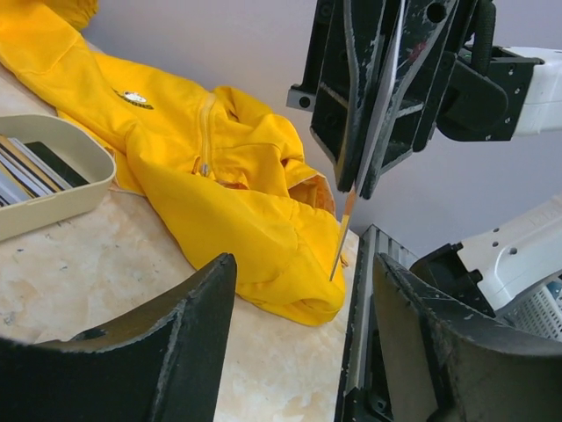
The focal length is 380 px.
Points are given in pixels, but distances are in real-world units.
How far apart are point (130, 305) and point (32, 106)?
0.920ft

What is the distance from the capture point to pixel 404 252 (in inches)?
28.52

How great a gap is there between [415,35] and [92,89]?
0.447 metres

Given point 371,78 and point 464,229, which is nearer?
point 371,78

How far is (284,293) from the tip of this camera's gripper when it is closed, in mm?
223

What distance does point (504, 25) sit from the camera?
0.547m

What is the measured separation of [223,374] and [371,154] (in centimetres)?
26.6

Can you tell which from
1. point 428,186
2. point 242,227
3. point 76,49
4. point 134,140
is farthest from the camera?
point 428,186

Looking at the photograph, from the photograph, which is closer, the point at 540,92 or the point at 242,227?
the point at 540,92

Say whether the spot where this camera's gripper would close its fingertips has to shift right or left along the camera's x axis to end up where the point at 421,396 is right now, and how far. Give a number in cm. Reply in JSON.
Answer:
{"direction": "right", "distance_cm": 2.3}

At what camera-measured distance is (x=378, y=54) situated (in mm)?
142

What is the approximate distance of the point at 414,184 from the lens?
0.692 meters

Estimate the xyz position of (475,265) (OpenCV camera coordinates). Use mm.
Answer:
(198, 55, 375)

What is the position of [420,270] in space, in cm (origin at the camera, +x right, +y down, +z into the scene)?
(15.4, 6.5, 41.0)

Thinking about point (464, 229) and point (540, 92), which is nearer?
point (540, 92)

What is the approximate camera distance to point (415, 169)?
26.83 inches

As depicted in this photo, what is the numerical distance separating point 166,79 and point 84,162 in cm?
27.8

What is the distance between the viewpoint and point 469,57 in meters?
0.247

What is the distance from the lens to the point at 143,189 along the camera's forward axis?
425 millimetres

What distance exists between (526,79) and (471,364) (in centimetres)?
26.2

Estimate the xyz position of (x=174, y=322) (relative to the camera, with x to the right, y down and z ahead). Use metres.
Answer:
(-0.022, 0.023, 0.081)

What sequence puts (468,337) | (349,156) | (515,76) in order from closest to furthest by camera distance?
1. (468,337)
2. (349,156)
3. (515,76)

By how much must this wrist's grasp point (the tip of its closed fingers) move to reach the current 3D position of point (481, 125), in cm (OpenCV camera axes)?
(12.9, -7.8, 10.3)

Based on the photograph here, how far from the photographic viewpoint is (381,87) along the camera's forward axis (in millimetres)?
135

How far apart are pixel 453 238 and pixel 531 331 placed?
215 mm

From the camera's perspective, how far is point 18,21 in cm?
53.4

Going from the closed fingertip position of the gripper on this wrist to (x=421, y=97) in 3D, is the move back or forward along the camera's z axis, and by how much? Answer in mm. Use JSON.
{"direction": "forward", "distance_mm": 30}
